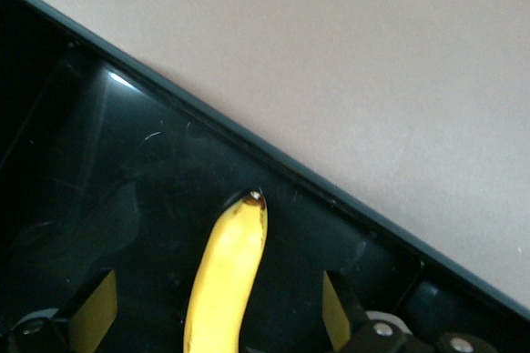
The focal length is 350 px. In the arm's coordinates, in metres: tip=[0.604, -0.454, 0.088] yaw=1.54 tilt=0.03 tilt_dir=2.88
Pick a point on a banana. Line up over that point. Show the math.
Banana: at (231, 257)
Going straight down, the gripper lands at: (224, 252)
Offset right in the picture ≈ 0.004 m
Offset up in the picture ≈ -0.004 m
Picture right, in the arm's axes = (cos(yaw), sin(yaw)) = (cos(1.54), sin(1.54)) = (0.031, 1.000)
Picture up, in the arm's axes = (-sin(yaw), cos(yaw)) = (-1.000, 0.031)
Move = offset right * picture right + offset up * picture up = 0.004 * (0.031, 1.000) + (-0.004) * (-1.000, 0.031) = (0.004, 0.004) m
Target = tip + move = (0.604, -0.454) + (0.004, 0.004) = (0.608, -0.450) m
Length of the move = sqrt(0.004^2 + 0.004^2) = 0.006 m
Already lined up (within 0.02 m)? 0.006 < 0.02, so yes
